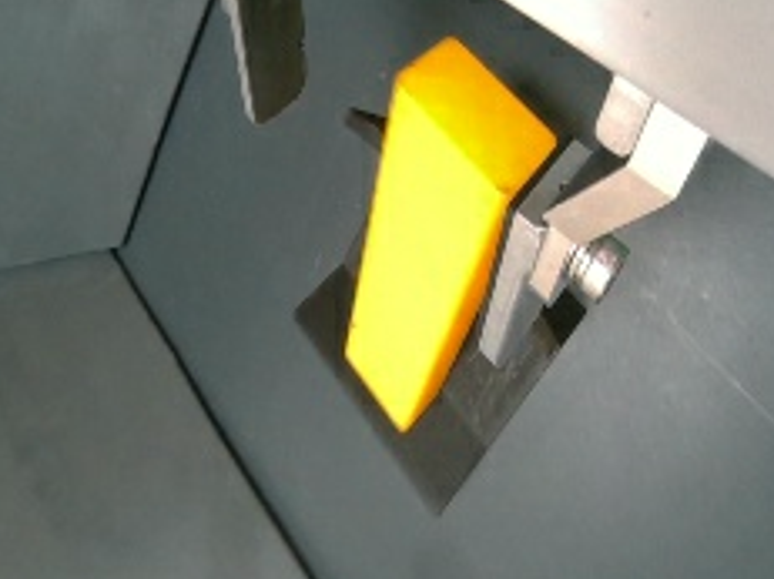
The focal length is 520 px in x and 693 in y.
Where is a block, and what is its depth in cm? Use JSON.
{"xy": [457, 148], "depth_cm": 16.8}
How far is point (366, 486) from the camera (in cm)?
34.2
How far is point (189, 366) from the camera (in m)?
0.420
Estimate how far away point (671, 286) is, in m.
0.244
